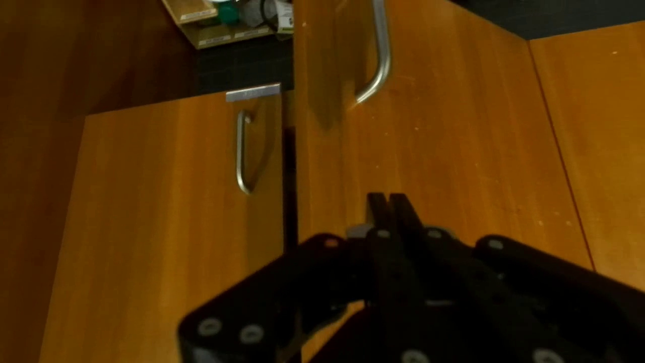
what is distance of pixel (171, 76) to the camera 82.7 centimeters.
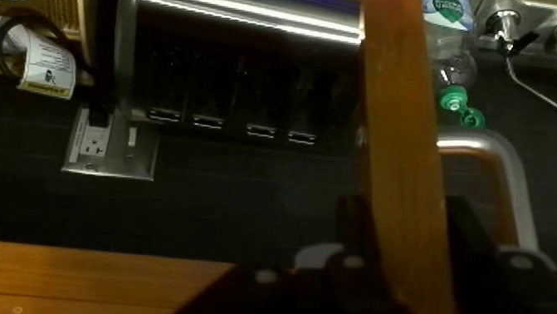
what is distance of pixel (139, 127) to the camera 85.5 centimeters.
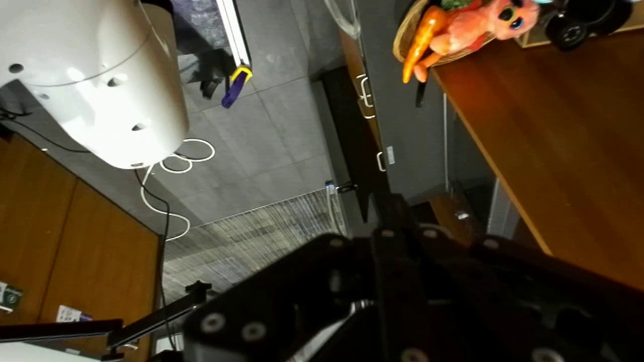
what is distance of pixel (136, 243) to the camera 243.3 centimeters.
